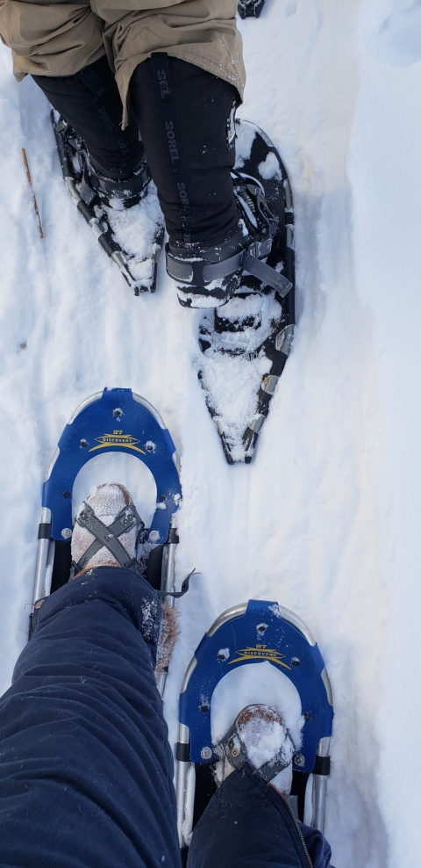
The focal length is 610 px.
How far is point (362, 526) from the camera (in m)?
0.930
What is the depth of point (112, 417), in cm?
103.3
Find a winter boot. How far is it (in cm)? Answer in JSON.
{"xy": [229, 254], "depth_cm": 90.4}
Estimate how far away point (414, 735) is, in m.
0.811
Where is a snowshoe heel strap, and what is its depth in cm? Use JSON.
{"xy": [228, 268], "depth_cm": 91.5}
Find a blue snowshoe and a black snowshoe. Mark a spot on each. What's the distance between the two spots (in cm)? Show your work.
Blue snowshoe: pixel (201, 705), depth ≈ 95.3 cm
Black snowshoe: pixel (253, 305), depth ≈ 106.3 cm
Offset in the image plane ≈ 65.2 cm
Depth offset = 106.3 - 95.3 = 11.0 cm
Straight-line distance = √(offset in the image plane² + depth offset²) = √(65.2² + 11.0²) = 66.1 cm
